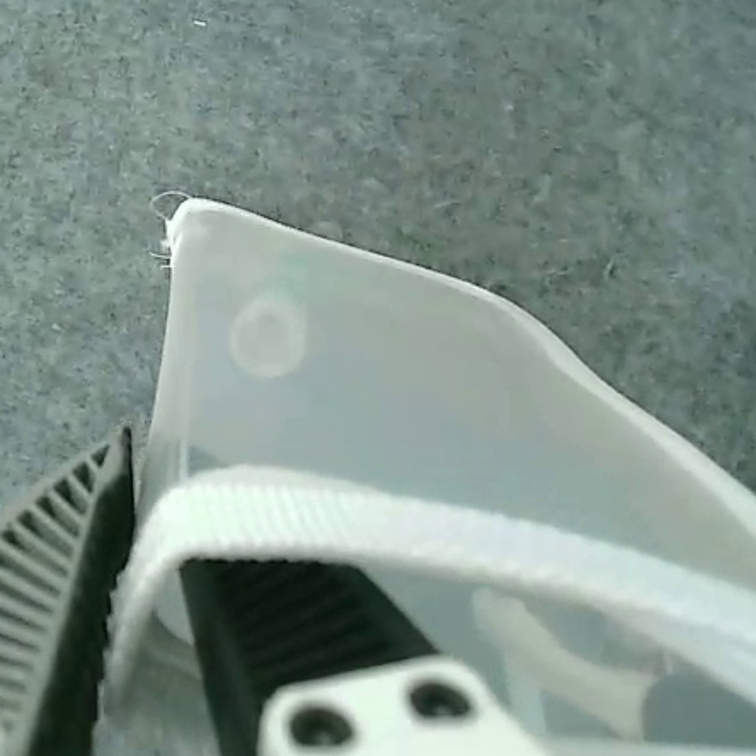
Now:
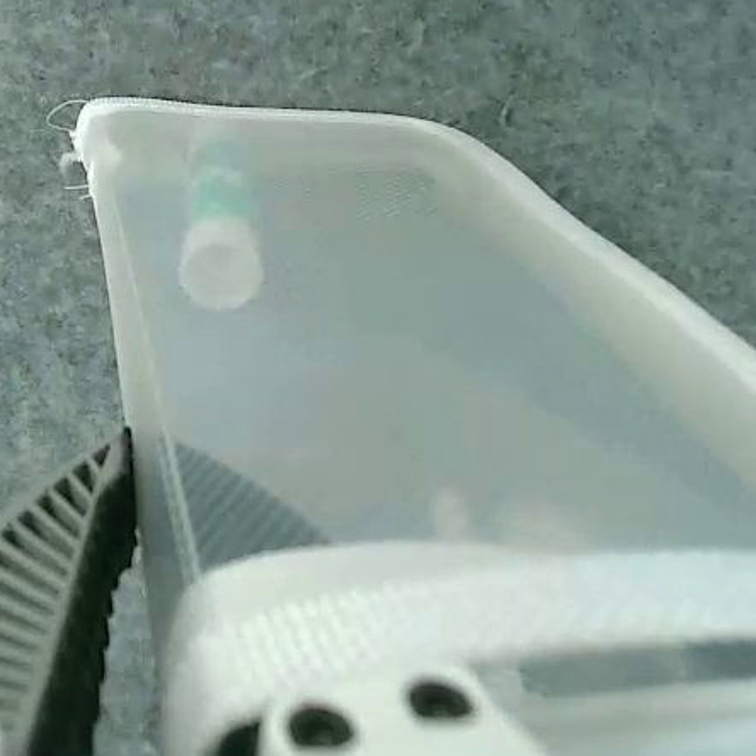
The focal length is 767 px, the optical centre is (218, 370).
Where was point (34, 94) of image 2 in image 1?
[202, 178]
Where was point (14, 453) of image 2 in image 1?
hidden
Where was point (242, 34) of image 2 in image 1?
[391, 160]
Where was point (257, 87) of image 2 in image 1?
[397, 206]
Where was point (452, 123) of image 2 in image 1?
[561, 268]
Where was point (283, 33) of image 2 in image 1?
[425, 164]
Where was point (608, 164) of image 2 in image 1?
[695, 329]
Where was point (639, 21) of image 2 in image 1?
[737, 209]
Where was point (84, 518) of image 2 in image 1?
on the gripper
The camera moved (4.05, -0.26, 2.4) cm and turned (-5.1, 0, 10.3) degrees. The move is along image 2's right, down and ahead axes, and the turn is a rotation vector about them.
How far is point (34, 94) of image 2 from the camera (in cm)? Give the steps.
Same point in image 1: (202, 178)
Lens distortion: small
With the camera's turn undone = (202, 178) rotated by (5.1, 0, -10.3) degrees = (160, 110)
Parallax in x = 160 − 34 = 126 px
Pixels from centre = 160 − 218 = -58 px
Depth = (focal length × move right − pixels from centre × move ahead) ÷ parallax = (767 × 4.05 − (-58) × 2.4) ÷ 126 = (3106.35 − (-139.2)) ÷ 126 = 3245.55 ÷ 126 = 25.8 cm
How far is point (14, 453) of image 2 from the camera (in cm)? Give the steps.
Same point in image 1: hidden, so can't triangulate
Estimated depth ≈ 25.0 cm
